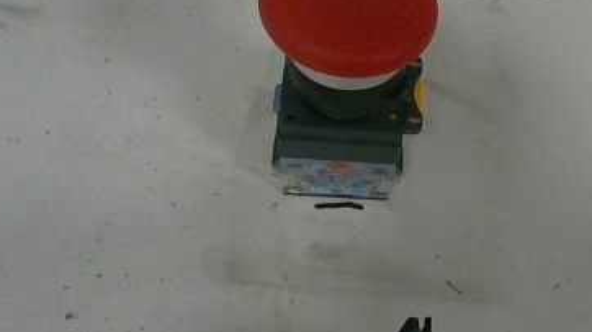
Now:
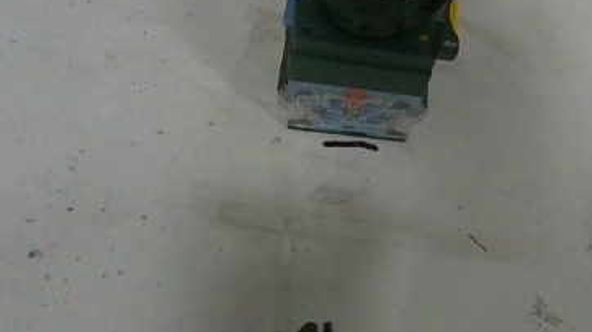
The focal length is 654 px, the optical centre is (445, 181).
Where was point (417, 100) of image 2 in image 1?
[392, 167]
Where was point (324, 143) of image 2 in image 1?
[316, 205]
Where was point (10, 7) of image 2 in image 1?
[44, 102]
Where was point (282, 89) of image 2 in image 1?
[275, 163]
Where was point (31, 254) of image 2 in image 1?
[68, 316]
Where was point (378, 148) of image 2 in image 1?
[363, 207]
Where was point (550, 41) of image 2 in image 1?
[517, 100]
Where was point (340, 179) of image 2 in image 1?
[331, 236]
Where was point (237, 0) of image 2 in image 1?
[237, 82]
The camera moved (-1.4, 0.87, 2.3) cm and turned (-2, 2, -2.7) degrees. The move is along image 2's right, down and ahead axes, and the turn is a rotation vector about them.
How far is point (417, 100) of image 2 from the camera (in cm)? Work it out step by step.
In image 1: (392, 167)
Lens distortion: small
Without the rotation = (392, 167) rotated by (2, -2, 2.7) degrees = (370, 141)
Disparity in x = 370 - 417 = -47 px
Pixels from centre = 370 - 445 = -75 px
Depth = (focal length × move right - pixels from centre × move ahead) / disparity = (654 × (-1.4) - (-75) × 2.3) / (-47) = (-915.6 - (-172.5)) / (-47) = -743.1 / (-47) = 15.8 cm
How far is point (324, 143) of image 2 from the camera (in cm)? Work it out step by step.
In image 1: (316, 205)
Lens distortion: small
Without the rotation = (316, 205) rotated by (2, -2, 2.7) degrees = (292, 176)
Disparity in y = 176 - 143 = 33 px
Pixels from centre = 176 - 181 = -5 px
Depth = (focal length × move down - pixels from centre × move ahead) / disparity = (654 × 0.87 - (-5) × 2.3) / 33 = (568.98 - (-11.5)) / 33 = 580.48 / 33 = 17.6 cm
